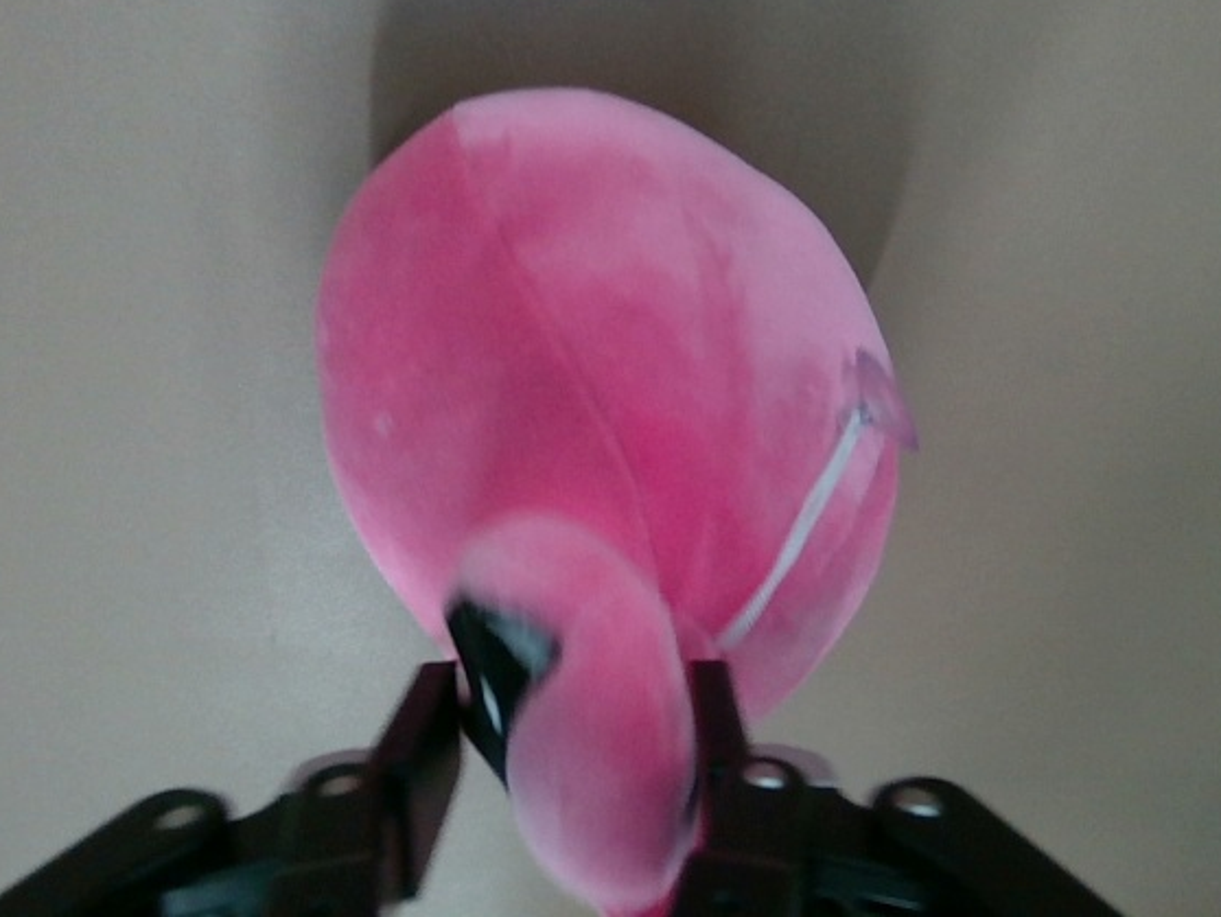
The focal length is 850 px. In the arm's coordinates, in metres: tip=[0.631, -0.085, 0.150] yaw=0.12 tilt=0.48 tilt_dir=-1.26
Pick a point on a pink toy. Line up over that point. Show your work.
Pink toy: pixel (615, 414)
Spot straight below the gripper: (573, 703)
Offset right in the image ≈ 0.013 m
Offset up in the image ≈ 0.046 m
Image right, in the arm's axes = (cos(yaw), sin(yaw)) = (cos(0.12), sin(0.12)) = (0.993, 0.120)
Image up, in the arm's axes = (-sin(yaw), cos(yaw)) = (-0.120, 0.993)
Move = offset right · image right + offset up · image up = 0.013 · (0.993, 0.120) + 0.046 · (-0.120, 0.993) = (0.007, 0.047) m
Target = tip + move = (0.631, -0.085) + (0.007, 0.047) = (0.638, -0.038) m
Length of the move = √(0.007² + 0.047²) = 0.048 m
Lined up before the move (within 0.02 m)? 0.048 ≥ 0.02, so no
